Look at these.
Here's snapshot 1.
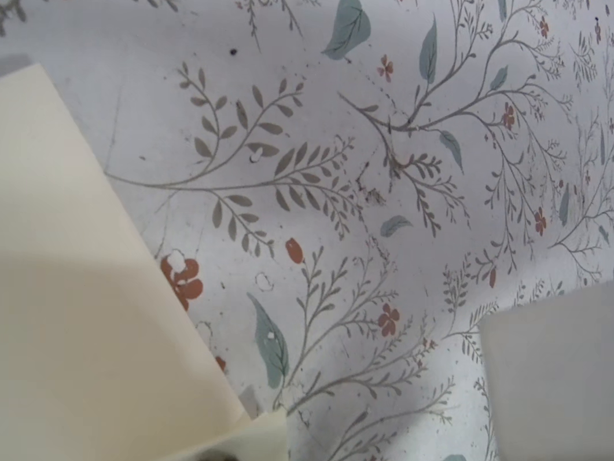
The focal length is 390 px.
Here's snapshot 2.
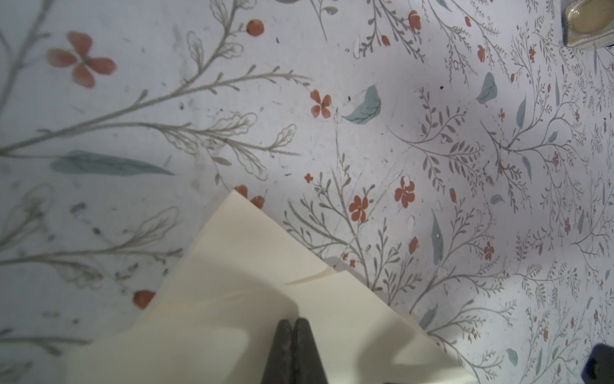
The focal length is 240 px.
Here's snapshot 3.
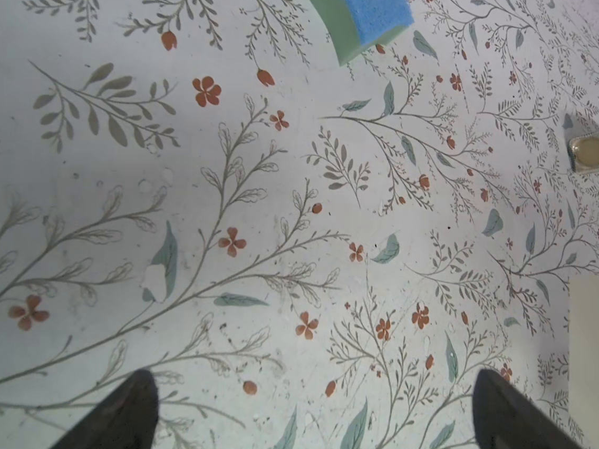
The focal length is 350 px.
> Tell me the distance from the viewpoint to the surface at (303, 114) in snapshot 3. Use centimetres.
approx. 22.5 centimetres
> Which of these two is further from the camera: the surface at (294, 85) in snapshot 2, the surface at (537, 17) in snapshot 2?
the surface at (537, 17) in snapshot 2
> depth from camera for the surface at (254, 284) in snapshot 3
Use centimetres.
approx. 19.7 centimetres
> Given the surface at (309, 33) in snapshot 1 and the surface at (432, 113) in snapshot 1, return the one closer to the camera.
the surface at (309, 33) in snapshot 1
